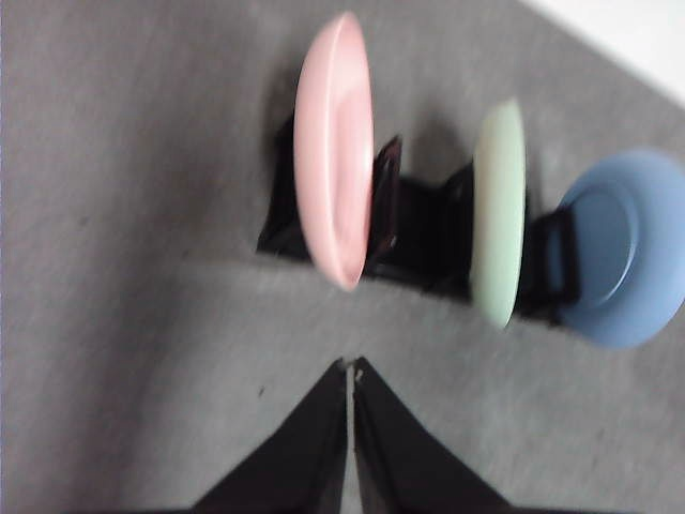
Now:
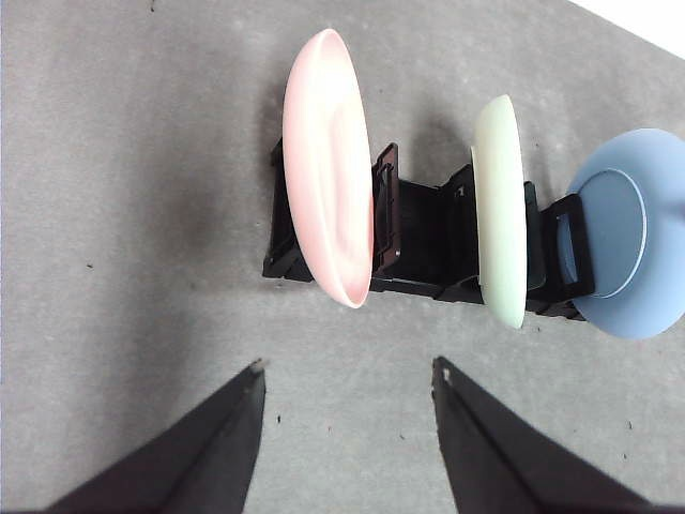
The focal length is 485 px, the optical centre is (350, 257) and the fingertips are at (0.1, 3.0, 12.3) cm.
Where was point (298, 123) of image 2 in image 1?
[311, 105]
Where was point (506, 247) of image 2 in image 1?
[501, 245]
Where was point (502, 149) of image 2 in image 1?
[505, 150]
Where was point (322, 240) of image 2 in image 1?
[325, 214]
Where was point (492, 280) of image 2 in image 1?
[484, 279]
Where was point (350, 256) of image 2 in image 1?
[346, 240]
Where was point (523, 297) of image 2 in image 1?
[513, 298]
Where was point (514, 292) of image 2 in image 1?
[504, 293]
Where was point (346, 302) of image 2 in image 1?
[339, 283]
